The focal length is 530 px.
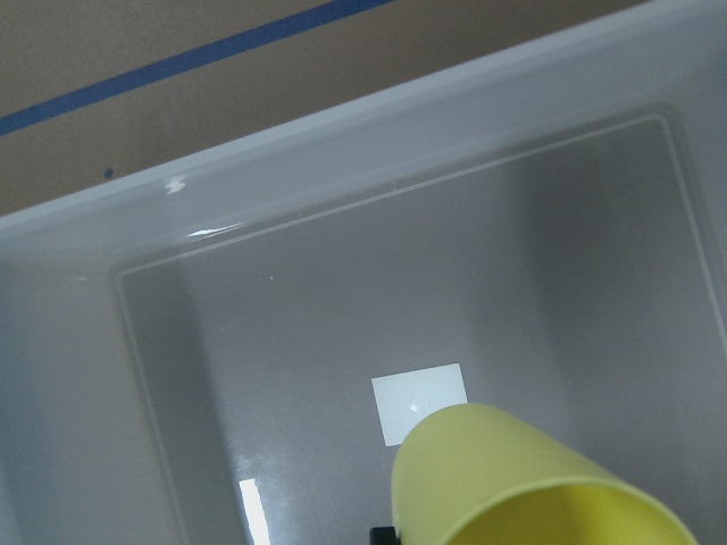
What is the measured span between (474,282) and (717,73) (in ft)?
0.475

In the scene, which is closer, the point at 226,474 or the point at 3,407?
the point at 226,474

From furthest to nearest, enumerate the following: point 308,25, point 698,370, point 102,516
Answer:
point 102,516 > point 308,25 > point 698,370

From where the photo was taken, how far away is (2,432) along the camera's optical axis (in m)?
0.305

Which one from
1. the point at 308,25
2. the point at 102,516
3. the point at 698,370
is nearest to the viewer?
the point at 698,370

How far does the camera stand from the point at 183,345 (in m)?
0.286

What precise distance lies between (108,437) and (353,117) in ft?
0.774

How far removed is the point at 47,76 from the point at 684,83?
331 millimetres

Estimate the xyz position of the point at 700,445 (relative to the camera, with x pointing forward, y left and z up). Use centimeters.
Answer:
(24.4, -15.6, -7.9)

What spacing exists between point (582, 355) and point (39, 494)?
309 millimetres

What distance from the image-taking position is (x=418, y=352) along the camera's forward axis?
0.868 ft

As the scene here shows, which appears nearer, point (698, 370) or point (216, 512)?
point (698, 370)

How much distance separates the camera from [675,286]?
9.60 inches

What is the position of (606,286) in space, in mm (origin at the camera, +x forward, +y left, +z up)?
(249, -114, -5)

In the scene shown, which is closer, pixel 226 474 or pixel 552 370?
pixel 552 370

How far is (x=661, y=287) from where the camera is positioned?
0.245m

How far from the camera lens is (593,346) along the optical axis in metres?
0.251

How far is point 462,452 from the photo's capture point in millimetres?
158

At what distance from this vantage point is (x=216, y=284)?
281 mm

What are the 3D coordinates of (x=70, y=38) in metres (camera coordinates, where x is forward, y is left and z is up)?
(0.292, 0.163, 0.132)

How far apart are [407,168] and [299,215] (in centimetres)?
6.0

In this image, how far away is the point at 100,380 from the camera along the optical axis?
0.294 m

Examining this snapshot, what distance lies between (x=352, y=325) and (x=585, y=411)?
12.0cm
